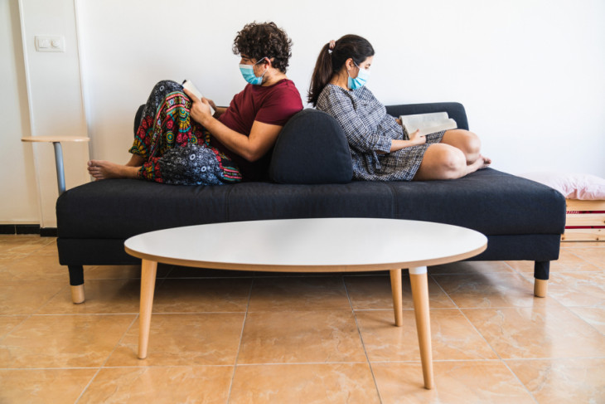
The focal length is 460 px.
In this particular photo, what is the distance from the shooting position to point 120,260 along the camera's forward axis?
5.68 ft

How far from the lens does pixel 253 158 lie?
197 cm

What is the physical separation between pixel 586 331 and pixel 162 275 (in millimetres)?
1669

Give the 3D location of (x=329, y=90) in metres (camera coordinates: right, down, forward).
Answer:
(0.12, -0.49, 2.06)

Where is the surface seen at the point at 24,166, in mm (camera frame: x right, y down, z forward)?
(-1690, -217, 2818)

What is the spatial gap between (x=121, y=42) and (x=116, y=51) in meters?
0.06

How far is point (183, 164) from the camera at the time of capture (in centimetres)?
182

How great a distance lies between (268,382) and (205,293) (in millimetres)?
733

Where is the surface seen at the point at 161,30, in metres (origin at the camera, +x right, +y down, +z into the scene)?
(-0.81, -0.98, 2.64)

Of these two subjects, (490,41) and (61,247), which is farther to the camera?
(490,41)

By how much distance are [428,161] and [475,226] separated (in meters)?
0.38

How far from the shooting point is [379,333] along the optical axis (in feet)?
4.87

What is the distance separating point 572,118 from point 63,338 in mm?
2923

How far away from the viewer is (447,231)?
1.31 m

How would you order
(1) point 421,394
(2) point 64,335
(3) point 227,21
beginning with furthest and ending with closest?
(3) point 227,21 → (2) point 64,335 → (1) point 421,394

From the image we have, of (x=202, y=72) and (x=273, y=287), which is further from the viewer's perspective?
(x=202, y=72)

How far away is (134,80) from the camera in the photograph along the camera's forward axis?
270cm

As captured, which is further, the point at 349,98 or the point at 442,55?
the point at 442,55

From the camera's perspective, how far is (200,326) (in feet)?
5.11

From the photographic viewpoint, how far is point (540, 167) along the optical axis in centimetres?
289

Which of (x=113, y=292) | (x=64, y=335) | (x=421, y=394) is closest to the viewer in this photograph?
(x=421, y=394)

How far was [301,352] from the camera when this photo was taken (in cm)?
138

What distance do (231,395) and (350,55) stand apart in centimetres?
152
